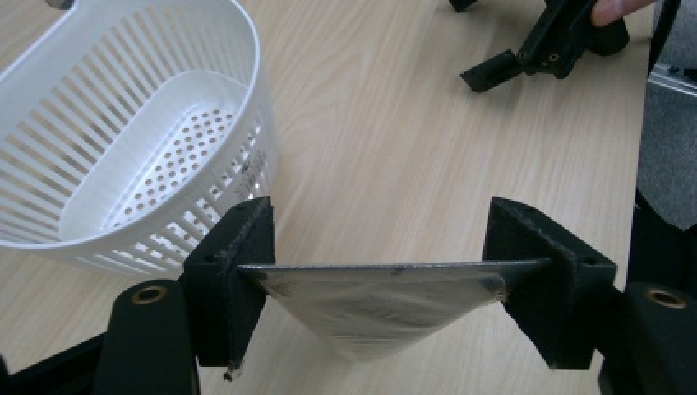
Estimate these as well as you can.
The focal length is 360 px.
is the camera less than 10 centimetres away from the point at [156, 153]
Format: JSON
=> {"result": false}
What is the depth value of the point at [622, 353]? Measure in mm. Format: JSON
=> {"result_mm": 62}
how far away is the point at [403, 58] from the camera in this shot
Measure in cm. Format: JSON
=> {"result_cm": 30.9}
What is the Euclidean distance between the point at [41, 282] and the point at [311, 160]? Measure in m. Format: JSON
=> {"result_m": 0.191}
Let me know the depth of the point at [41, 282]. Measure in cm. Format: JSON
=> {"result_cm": 22.5}
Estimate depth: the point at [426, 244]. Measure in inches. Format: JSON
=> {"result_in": 9.5}
